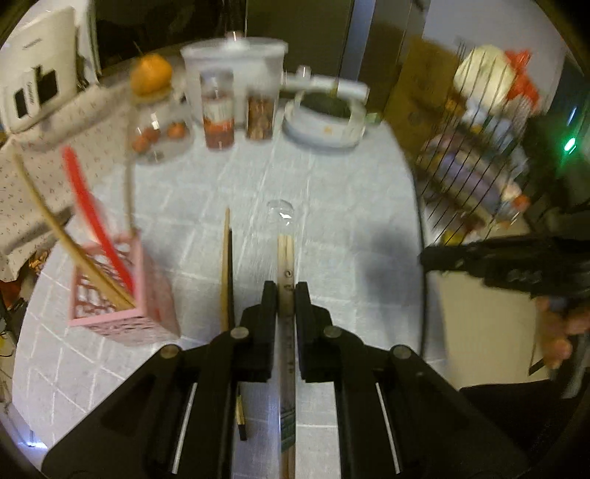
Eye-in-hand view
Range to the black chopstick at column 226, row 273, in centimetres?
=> 25.2 cm
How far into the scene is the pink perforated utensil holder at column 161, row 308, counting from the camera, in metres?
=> 0.174 m
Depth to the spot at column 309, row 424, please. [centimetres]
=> 16.2 cm
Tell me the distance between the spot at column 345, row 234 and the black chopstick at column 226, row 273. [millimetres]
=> 169 mm
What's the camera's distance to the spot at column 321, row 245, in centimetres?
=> 29.4 cm
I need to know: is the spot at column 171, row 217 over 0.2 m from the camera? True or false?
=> true
